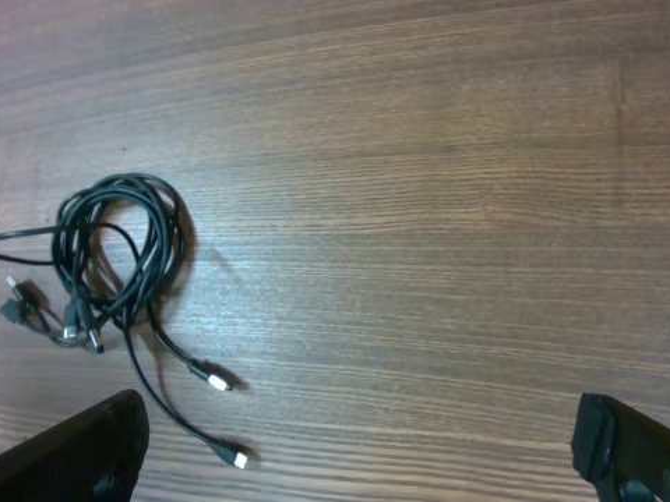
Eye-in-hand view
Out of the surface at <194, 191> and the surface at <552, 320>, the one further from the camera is the surface at <194, 191>.
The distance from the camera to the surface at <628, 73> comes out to 25.3 centimeters.
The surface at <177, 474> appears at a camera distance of 30.1 centimeters.
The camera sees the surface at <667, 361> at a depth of 22.0 centimeters.
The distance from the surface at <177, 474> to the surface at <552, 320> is 25.3 centimeters.
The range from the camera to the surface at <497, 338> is 25.1 centimeters.
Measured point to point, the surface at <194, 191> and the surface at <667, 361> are 31.6 centimeters apart.
